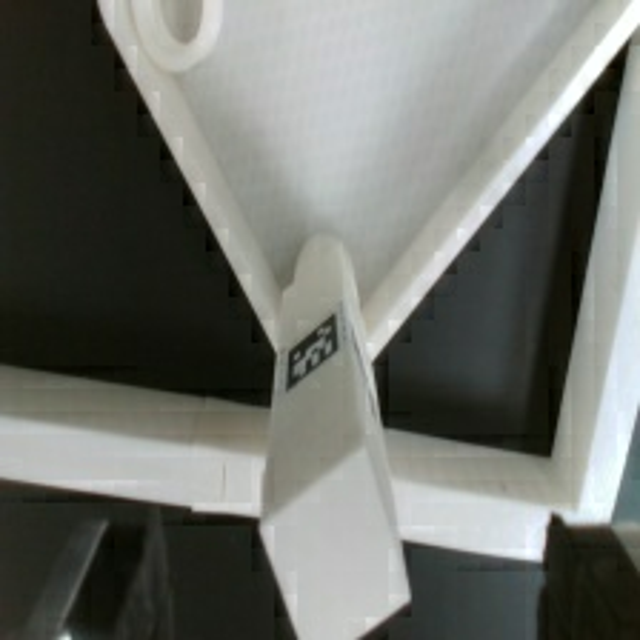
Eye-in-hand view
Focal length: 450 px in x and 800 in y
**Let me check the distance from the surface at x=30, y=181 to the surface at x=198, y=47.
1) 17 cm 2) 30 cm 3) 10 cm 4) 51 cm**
3

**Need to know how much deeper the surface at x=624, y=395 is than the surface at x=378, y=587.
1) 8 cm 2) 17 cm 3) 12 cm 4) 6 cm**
3

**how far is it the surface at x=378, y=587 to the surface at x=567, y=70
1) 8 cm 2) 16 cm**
2

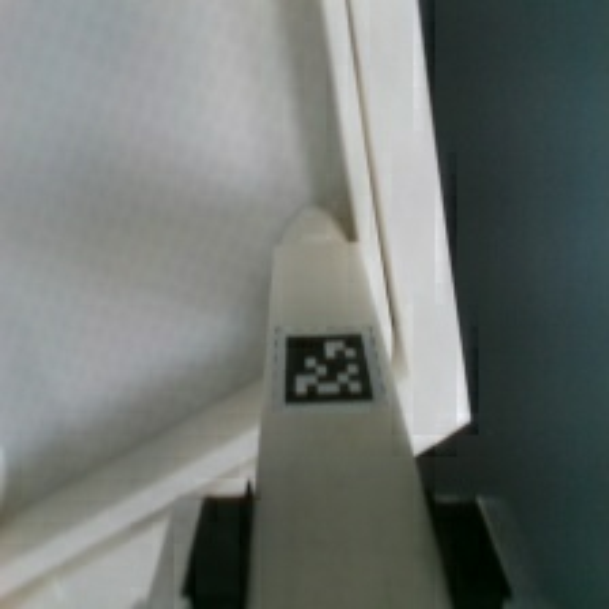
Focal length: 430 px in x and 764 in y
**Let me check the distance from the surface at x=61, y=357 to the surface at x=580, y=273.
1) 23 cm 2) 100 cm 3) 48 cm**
1

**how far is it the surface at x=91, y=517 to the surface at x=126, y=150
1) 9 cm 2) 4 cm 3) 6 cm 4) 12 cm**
1

